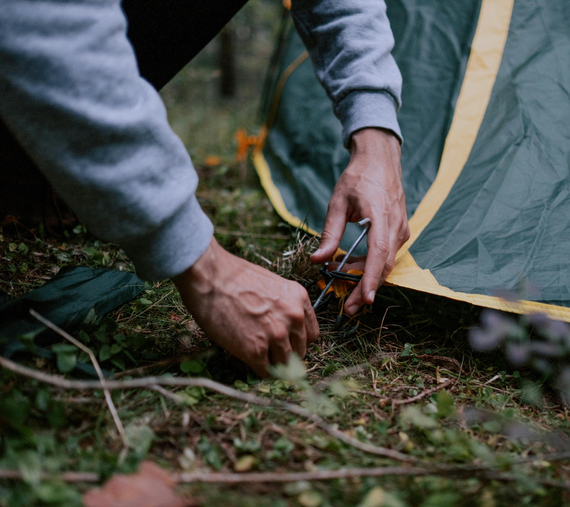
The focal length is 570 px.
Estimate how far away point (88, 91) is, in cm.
48.3
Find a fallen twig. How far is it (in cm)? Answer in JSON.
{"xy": [97, 370], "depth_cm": 54.6}
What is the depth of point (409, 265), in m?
0.77
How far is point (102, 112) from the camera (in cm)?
48.4
